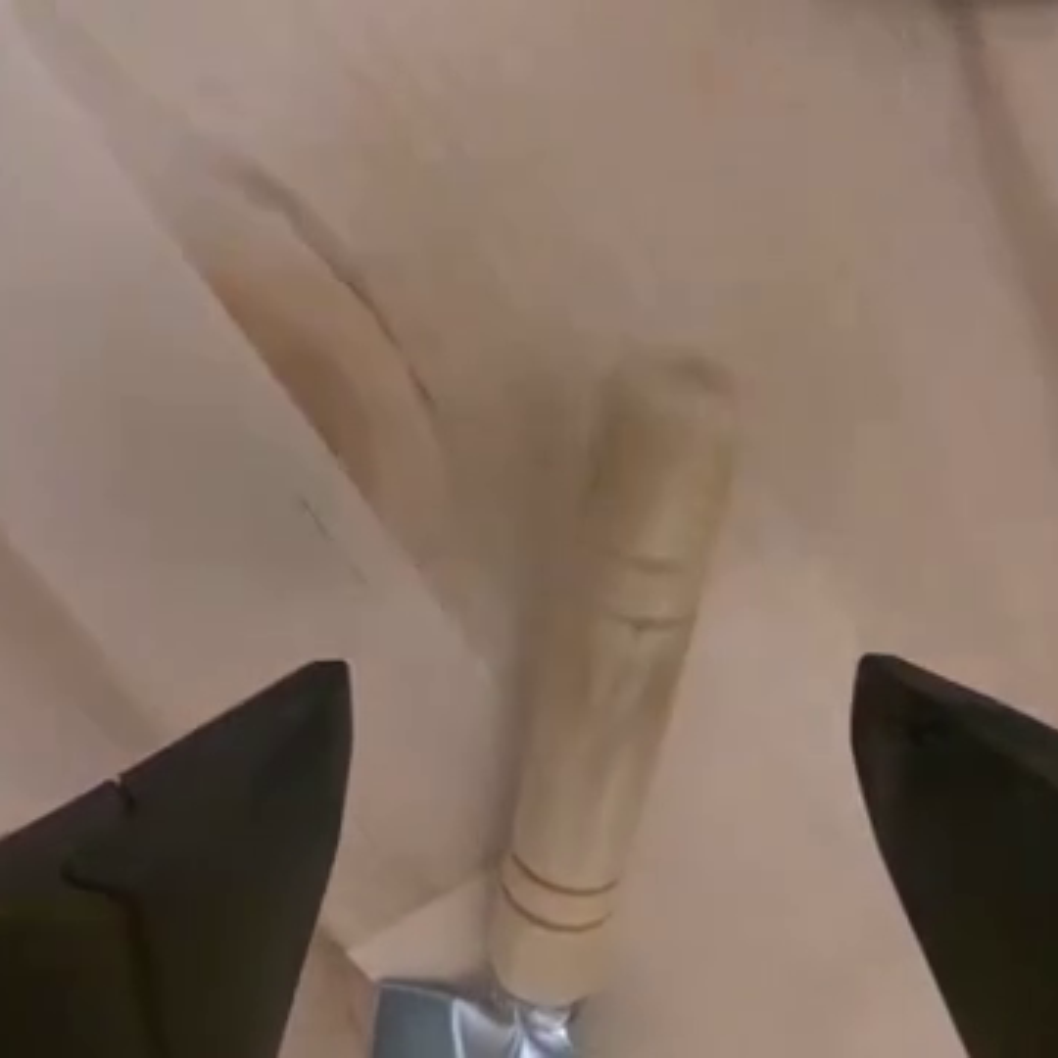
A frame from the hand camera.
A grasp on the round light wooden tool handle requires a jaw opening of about 0.018 m.
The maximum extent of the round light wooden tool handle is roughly 0.095 m.
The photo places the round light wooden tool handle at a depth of 0.122 m.
